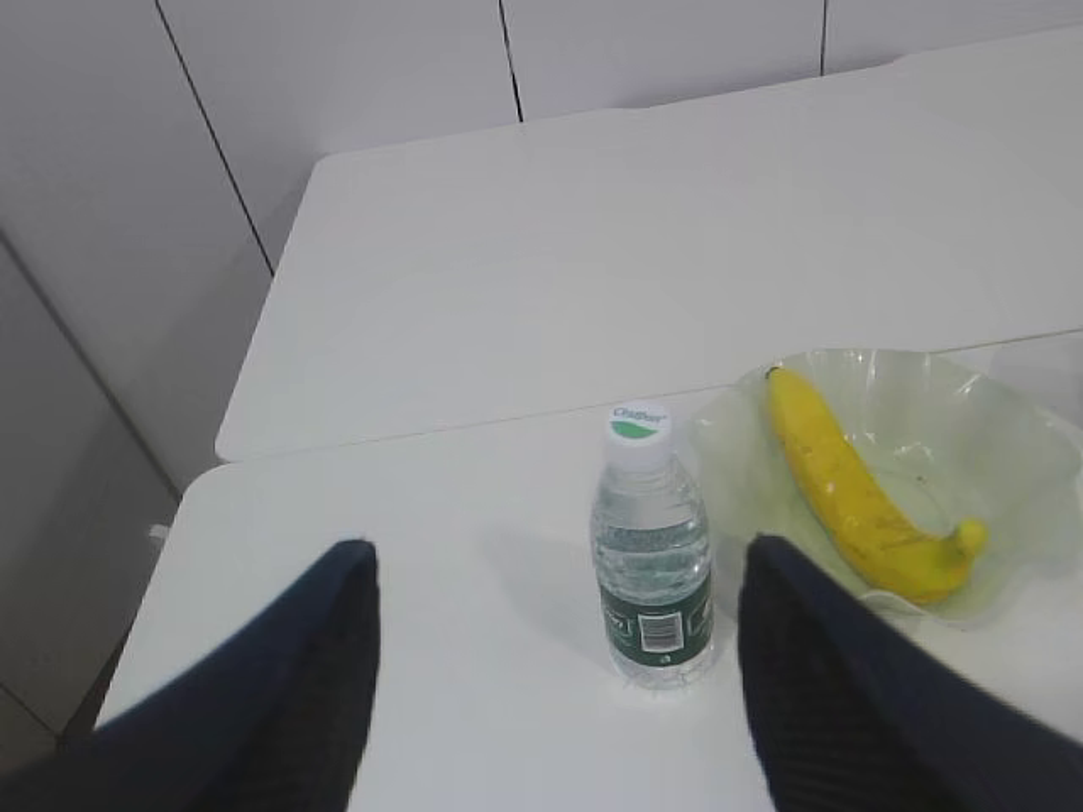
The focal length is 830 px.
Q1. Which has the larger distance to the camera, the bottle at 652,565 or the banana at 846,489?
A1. the banana

